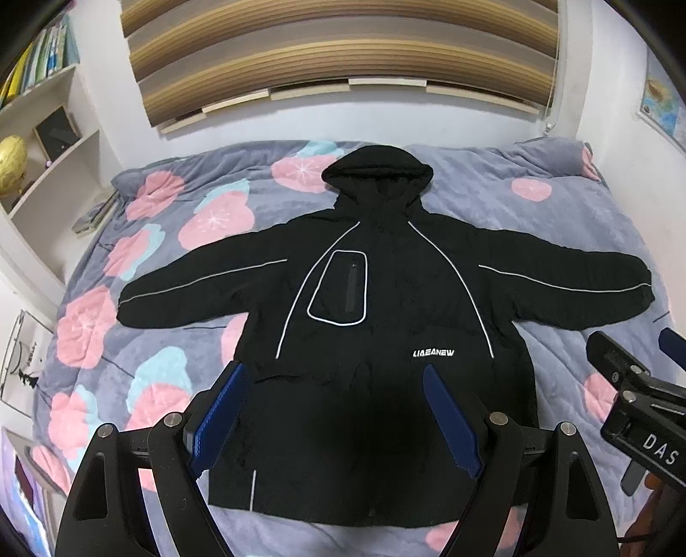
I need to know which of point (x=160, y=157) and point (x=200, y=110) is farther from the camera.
Point (x=160, y=157)
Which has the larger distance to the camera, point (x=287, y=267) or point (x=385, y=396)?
Point (x=287, y=267)
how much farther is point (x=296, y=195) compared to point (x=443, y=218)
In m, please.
0.107 meters
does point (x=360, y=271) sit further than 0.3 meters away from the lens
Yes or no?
Yes
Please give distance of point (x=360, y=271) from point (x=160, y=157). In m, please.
1.005 meters
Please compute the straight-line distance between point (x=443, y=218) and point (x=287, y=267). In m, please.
0.382 meters
